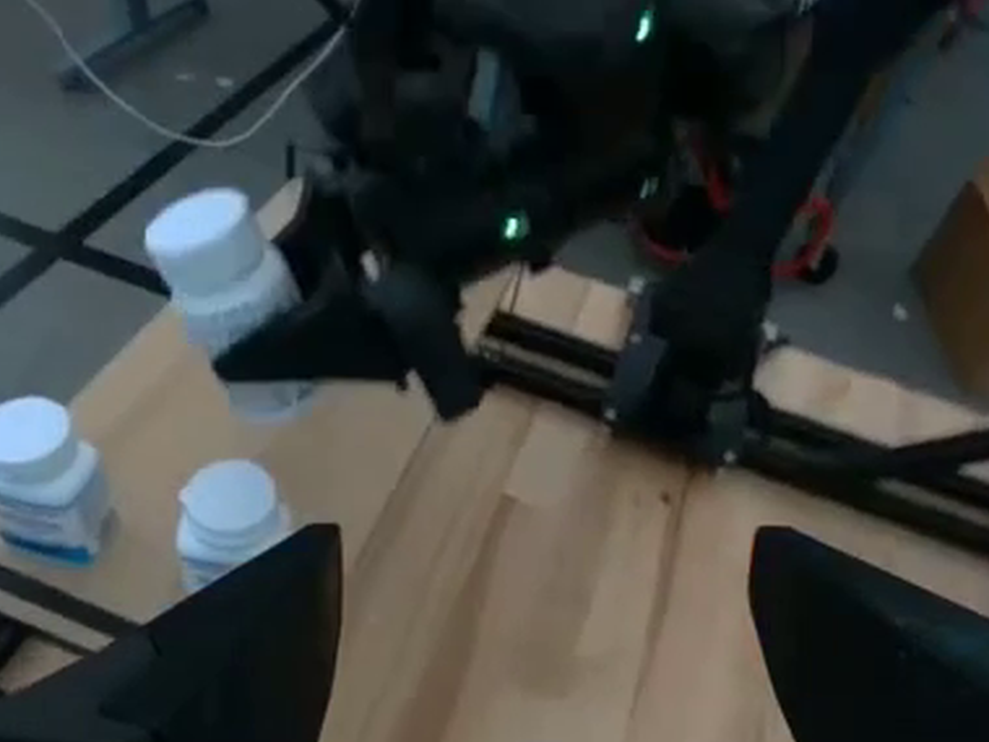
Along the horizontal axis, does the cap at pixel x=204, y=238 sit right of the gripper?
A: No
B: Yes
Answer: A
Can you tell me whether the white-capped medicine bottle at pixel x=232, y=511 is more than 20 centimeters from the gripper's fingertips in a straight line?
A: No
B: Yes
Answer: B
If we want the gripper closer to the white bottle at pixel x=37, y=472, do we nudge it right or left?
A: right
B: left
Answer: B
